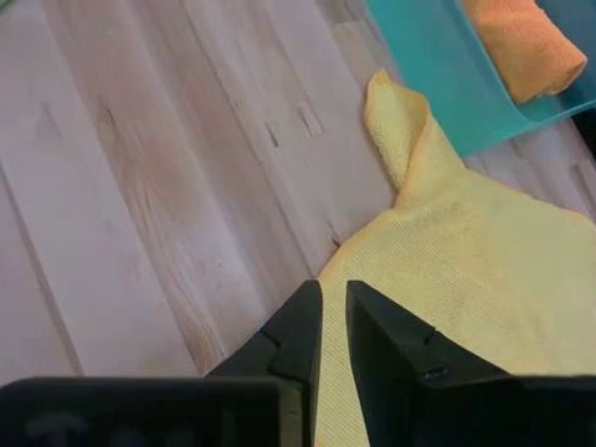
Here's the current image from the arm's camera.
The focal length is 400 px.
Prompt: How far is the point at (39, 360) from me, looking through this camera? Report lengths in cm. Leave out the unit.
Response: 16.9

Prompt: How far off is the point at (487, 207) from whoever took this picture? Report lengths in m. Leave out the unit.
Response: 0.289

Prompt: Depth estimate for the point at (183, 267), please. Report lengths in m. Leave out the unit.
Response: 0.204

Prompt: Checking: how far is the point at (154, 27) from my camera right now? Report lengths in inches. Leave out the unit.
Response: 9.3

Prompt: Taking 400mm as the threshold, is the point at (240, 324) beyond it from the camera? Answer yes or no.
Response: no

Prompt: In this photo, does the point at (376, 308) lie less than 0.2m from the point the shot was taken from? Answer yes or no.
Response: yes

